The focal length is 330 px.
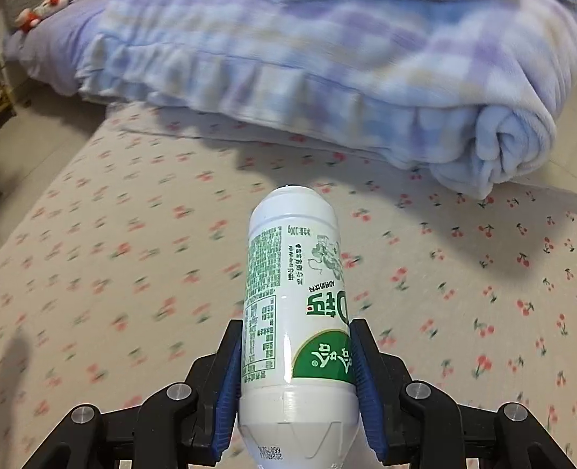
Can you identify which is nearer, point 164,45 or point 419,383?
point 419,383

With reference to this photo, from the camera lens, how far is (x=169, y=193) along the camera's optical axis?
0.301 m

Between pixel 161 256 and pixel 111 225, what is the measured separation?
0.073 m

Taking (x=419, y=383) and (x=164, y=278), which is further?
(x=164, y=278)

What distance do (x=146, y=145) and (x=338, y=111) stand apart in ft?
0.739

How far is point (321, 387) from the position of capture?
8.4 cm

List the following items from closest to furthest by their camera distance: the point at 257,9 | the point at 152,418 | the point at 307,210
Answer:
the point at 152,418 → the point at 307,210 → the point at 257,9

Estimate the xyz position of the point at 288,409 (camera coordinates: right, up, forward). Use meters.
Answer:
(0.000, -0.046, 0.080)

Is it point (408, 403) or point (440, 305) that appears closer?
point (408, 403)

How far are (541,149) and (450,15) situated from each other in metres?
0.118

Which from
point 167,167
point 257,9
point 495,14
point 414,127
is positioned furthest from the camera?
point 167,167

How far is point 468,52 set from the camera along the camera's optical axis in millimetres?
169

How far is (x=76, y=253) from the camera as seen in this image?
267 millimetres

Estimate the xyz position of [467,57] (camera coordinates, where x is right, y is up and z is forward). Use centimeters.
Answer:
(11.4, 11.6, 17.0)

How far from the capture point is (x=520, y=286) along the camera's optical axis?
0.219 meters

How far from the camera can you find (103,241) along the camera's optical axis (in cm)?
27.3

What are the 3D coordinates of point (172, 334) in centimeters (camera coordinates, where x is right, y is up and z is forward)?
(-8.4, -7.1, 22.1)

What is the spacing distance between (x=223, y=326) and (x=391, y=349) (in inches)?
4.61

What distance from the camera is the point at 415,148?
0.793 ft

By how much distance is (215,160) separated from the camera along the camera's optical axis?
32.2 centimetres

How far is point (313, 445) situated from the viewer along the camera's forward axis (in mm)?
76

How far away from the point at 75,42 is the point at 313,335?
3.041 feet

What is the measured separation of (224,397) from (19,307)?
0.959ft
